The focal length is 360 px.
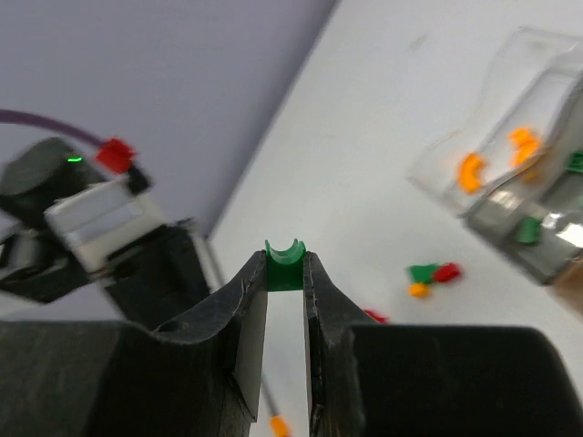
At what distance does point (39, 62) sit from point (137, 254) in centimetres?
51.0

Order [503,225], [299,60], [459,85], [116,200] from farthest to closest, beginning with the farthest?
[299,60] > [459,85] > [503,225] > [116,200]

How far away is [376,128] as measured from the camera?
49.6 centimetres

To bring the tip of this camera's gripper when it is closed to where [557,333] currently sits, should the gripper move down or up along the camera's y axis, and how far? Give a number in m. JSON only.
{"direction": "down", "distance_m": 0.076}

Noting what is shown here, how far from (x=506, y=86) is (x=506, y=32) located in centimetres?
6.6

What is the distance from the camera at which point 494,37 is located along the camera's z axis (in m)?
0.391

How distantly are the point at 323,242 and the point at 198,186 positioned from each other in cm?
37.8

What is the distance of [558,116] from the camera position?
274mm

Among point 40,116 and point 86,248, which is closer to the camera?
point 86,248

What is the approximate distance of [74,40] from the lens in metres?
0.558

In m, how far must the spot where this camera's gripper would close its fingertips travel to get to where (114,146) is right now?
0.138

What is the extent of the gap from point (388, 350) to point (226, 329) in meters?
0.048

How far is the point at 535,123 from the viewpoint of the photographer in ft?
1.106

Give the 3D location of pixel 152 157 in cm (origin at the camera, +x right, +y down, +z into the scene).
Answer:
(-29.0, -11.6, 70.7)

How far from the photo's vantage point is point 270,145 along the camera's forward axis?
71.1cm

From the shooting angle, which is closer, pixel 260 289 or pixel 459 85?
pixel 260 289

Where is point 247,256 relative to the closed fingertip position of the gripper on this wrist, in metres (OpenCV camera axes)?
(-0.092, 0.056, 0.525)

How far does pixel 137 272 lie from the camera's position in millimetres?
243

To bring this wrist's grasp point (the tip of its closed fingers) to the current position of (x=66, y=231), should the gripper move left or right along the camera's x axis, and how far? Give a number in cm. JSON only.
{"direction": "left", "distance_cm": 12.7}

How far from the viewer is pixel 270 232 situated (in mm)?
635

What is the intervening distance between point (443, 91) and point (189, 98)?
46.2cm

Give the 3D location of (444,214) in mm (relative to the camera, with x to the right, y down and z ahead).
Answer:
(158, -2, 387)

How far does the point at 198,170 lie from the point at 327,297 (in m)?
0.710

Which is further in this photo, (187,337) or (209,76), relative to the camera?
(209,76)

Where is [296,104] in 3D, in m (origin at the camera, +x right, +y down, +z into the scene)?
(-0.004, -0.212, 0.674)

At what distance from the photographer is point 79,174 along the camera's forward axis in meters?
0.266

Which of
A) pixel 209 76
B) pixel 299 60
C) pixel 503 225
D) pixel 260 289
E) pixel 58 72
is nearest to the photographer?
pixel 260 289
